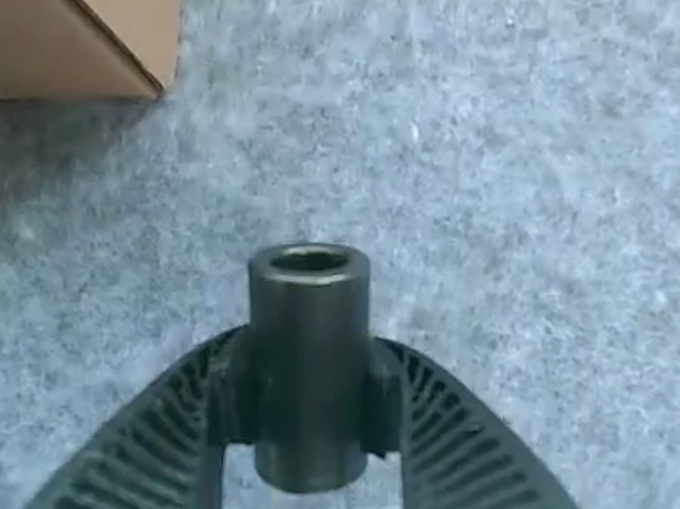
> How far is the black sleeve at x=306, y=316 from where the picture was taken? Tell me briefly.
The camera is 108 mm from the black sleeve at x=306, y=316.
> depth of point x=108, y=321
Tell me briefly.
Roughly 165 mm from the viewpoint.
> Give me the depth of point x=26, y=353. Tell me briefly.
Its depth is about 167 mm.
> How far is point x=441, y=402 from me, looking through this camera? Tell me briefly.
106 mm from the camera.
